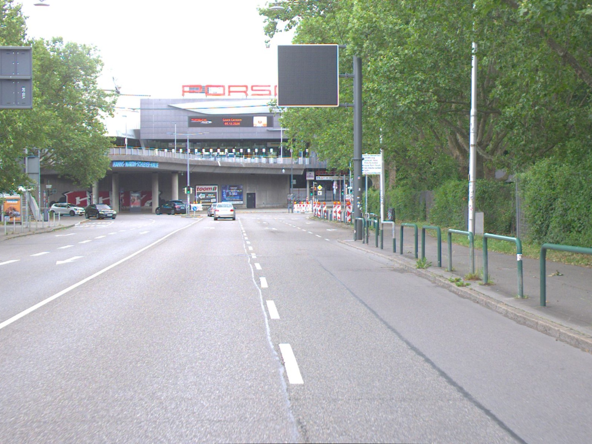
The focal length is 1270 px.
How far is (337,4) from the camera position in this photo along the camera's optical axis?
6166cm

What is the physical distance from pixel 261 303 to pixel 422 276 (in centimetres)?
823

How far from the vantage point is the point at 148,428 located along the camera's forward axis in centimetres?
868

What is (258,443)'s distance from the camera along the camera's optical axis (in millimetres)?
8151

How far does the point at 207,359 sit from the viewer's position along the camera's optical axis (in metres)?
12.4

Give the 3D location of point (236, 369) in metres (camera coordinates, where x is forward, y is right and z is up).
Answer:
(11.77, -0.55, -1.36)

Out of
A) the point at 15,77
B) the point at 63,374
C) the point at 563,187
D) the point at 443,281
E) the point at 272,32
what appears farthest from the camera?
the point at 272,32

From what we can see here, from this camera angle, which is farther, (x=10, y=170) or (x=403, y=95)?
(x=10, y=170)

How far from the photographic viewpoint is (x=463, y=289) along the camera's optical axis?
894 inches

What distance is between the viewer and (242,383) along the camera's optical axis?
10.9 m

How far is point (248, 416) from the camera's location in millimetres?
9037

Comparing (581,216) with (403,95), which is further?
(403,95)

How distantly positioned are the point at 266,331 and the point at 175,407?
5647mm

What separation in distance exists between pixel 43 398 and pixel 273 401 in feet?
6.06

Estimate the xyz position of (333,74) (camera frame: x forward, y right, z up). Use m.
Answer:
(49.13, 1.45, 5.67)

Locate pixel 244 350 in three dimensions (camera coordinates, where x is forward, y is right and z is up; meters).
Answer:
(13.26, -0.54, -1.34)

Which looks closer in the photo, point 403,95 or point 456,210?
point 403,95

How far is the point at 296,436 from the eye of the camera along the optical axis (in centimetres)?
842

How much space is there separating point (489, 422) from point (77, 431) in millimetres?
2866

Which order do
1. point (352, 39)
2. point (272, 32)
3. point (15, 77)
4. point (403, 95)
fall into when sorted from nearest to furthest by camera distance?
point (403, 95)
point (15, 77)
point (352, 39)
point (272, 32)

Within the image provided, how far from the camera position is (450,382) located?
11.0m

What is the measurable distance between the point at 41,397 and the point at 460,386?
3526 mm

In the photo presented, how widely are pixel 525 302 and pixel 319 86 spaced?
3109cm
